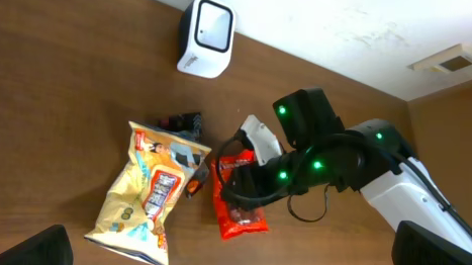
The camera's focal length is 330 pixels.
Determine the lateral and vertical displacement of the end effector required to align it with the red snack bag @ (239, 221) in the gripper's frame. Right 1 centimeter, down 30 centimeters.
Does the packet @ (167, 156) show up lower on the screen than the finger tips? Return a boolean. False.
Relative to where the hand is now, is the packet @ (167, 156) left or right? Left.
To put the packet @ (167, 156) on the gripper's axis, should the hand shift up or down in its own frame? Move down.
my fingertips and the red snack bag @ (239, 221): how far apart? About 45 centimeters.
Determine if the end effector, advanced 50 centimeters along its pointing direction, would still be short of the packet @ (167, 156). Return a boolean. False
